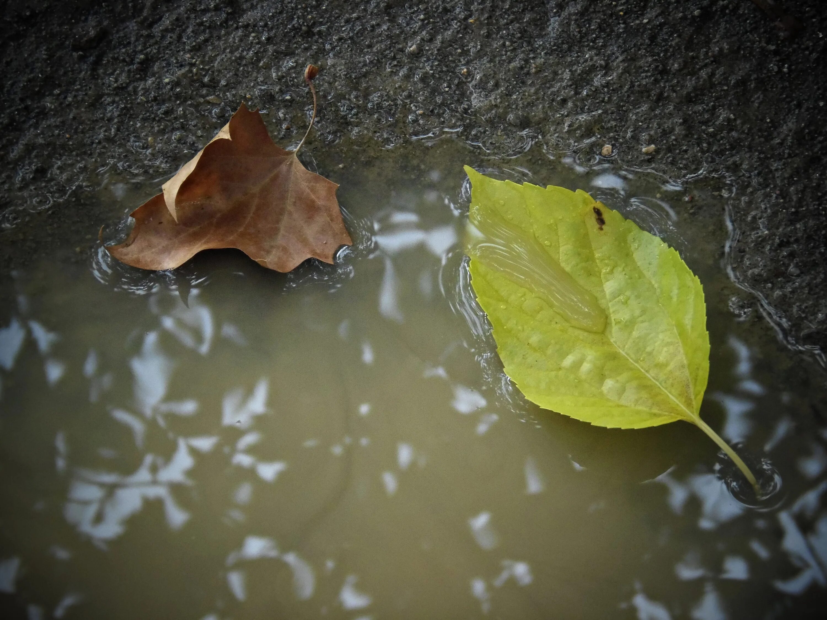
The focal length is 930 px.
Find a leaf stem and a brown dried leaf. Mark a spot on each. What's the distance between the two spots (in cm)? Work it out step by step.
Leaf stem: pixel (313, 90), depth ≈ 23.3 cm
Brown dried leaf: pixel (239, 205), depth ≈ 22.4 cm
Offset in the image plane ≈ 3.4 cm
Depth offset = 23.3 - 22.4 = 0.9 cm
Straight-line distance = sqrt(offset in the image plane^2 + depth offset^2) = sqrt(3.4^2 + 0.9^2) = 3.5 cm
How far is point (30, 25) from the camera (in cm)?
24.7
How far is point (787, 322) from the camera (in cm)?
21.9
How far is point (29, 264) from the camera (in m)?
0.233
